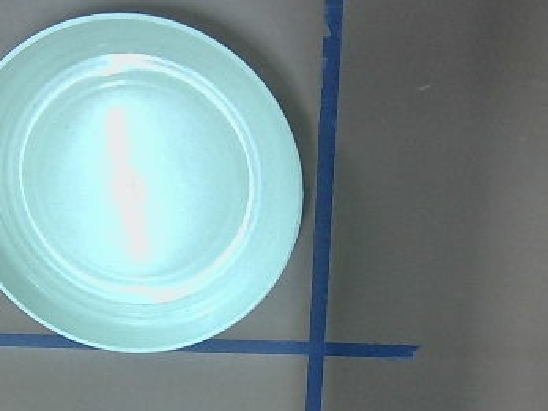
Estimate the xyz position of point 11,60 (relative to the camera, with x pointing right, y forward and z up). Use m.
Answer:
(-0.139, 0.385, 0.077)

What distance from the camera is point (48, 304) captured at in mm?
434

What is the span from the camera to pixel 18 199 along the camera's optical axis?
424 millimetres

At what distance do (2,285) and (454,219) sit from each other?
267 mm

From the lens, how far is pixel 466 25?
15.97 inches

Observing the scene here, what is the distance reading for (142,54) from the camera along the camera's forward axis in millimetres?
395

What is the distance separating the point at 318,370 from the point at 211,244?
0.111 metres

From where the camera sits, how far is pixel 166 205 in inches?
16.87

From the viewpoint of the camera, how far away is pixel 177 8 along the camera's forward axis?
0.402 metres

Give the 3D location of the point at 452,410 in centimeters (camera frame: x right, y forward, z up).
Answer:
(11.4, 47.8, -13.2)

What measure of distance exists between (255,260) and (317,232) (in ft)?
0.135

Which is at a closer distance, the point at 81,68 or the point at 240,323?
the point at 81,68

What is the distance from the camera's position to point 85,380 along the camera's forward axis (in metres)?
0.474

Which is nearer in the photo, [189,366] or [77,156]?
[77,156]

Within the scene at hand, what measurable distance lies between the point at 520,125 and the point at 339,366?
17.9 centimetres

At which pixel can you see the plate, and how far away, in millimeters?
(129, 185), 425 millimeters

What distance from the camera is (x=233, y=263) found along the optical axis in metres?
0.433

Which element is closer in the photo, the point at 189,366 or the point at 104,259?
the point at 104,259
